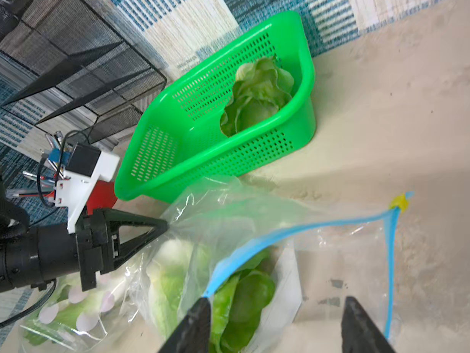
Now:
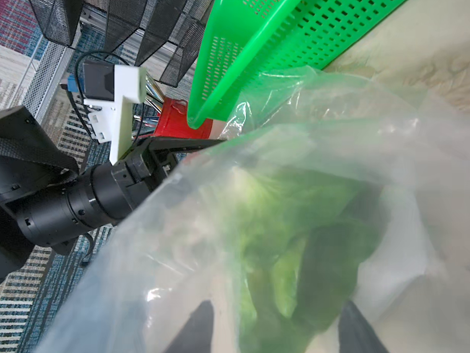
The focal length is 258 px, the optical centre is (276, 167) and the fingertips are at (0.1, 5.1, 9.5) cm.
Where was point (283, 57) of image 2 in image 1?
[215, 166]
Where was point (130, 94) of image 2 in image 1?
[106, 174]
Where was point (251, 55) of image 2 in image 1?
[197, 163]
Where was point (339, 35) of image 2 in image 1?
[252, 161]
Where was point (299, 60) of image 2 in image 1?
[225, 170]
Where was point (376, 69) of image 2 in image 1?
[275, 185]
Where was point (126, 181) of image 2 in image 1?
[86, 245]
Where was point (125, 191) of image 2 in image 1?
[81, 253]
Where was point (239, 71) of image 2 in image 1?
[184, 170]
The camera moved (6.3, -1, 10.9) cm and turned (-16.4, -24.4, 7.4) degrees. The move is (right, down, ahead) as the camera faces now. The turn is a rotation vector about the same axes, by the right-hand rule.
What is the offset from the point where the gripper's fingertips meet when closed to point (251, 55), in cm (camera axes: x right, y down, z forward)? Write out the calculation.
Same point in image 1: (197, 163)
Lens distortion: small
Without the rotation = (197, 163) rotated by (16.4, 24.4, -7.4) degrees = (304, 91)
Disparity in x = 304 - 251 = 53 px
Pixels from centre = 304 - 276 = 28 px
Depth = (focal length · move right - pixels from centre · move ahead) / disparity = (258 · 6.3 - 28 · 10.9) / 53 = (1625.4 - 305.2) / 53 = 1320.2 / 53 = 24.9 cm
Right of the camera ≈ -2.4 cm
Down from the camera ≈ -10.1 cm
From the fingertips = (right, down, depth) - fingertips = (-2.4, -10.1, 24.9) - (0.1, 5.1, 9.5) = (-2.5, -15.2, 15.4) cm
If I closed now, would that point be between the fingertips? no
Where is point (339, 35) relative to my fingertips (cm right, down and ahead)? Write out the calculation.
Same point in image 1: (252, 161)
Lens distortion: small, but non-square pixels can throw off triangulation
Estimated depth ≈ 24.3 cm
Right of the camera ≈ 5.9 cm
Down from the camera ≈ -11.6 cm
From the fingertips = (right, down, depth) - fingertips = (5.9, -11.6, 24.3) - (0.1, 5.1, 9.5) = (5.8, -16.7, 14.8) cm
If I closed now, would that point be between the fingertips? no
